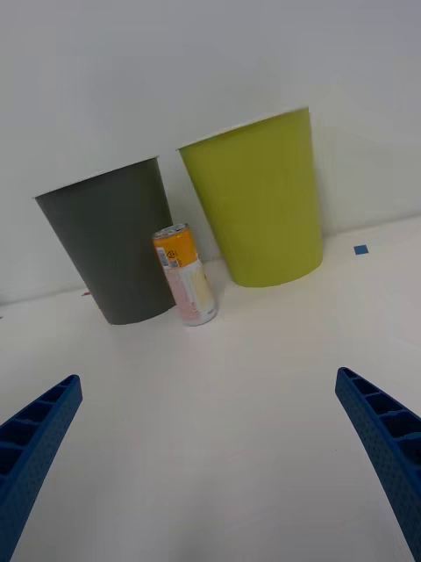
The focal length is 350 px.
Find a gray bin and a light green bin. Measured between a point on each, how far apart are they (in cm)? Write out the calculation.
Gray bin: at (115, 242), depth ≈ 48.9 cm
Light green bin: at (260, 206), depth ≈ 46.5 cm
Gap in the image plane ≈ 20.8 cm
Depth gap = 48.9 - 46.5 = 2.4 cm
Distance = √(gap in the image plane² + depth gap²) = √(20.8² + 2.4²) = 20.9 cm
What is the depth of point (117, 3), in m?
0.553
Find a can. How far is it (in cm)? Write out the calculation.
Position in the image: (186, 275)
Edges: (168, 227), (203, 324)
Apparent size = √((203 - 168)² + (324 - 227)²) = 103 px
Actual size ≈ 13.9 cm
Distance = focal length × actual size / apparent size = 350 × 13.9 / 103 = 47.2 cm
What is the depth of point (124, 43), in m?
0.574
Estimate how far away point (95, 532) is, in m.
0.241
